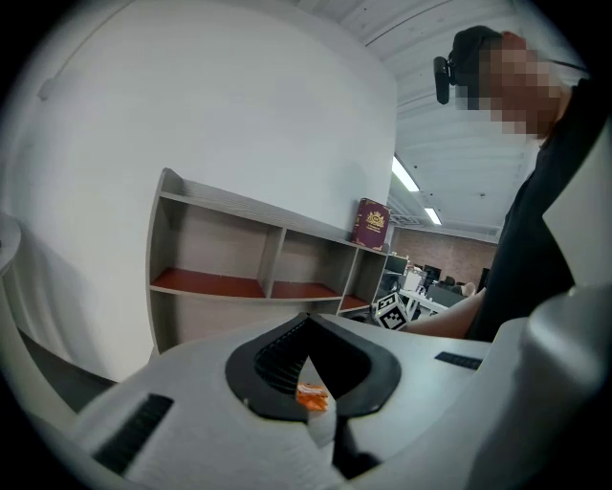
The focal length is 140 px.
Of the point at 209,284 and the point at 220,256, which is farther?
the point at 220,256

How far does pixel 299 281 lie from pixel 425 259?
194.84 inches

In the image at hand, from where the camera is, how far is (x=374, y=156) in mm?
706

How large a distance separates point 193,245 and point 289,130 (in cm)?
51.6

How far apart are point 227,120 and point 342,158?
491mm

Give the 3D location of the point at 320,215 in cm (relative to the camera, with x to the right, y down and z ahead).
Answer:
(6.2, -10.5, 58.8)

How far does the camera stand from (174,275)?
0.32 metres

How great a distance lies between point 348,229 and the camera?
2.238 feet

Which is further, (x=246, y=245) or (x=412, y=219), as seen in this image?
(x=412, y=219)

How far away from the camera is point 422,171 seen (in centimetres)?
202.7

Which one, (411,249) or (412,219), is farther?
(411,249)

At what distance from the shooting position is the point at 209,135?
13.35 inches

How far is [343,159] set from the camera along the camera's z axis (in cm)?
60.1

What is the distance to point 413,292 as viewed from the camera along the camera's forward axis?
2.11m

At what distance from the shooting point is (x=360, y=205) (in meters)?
0.66

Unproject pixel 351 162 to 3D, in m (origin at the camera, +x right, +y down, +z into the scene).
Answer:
(0.220, -0.380, 0.627)

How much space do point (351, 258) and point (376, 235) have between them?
8.15 inches
